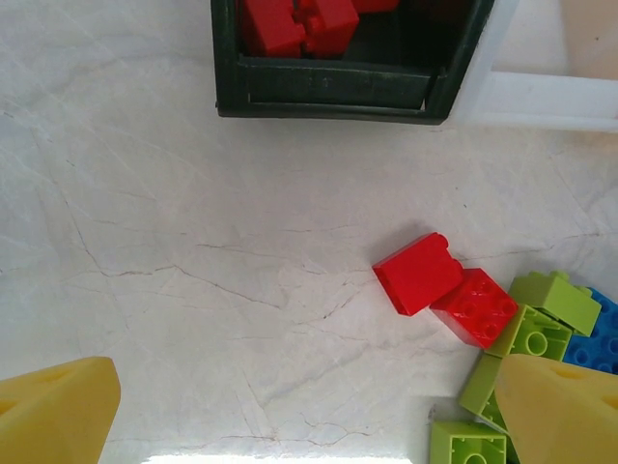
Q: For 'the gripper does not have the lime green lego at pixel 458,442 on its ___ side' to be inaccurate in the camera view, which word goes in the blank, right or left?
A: Right.
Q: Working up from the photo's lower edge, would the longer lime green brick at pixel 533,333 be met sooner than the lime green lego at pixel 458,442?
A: No.
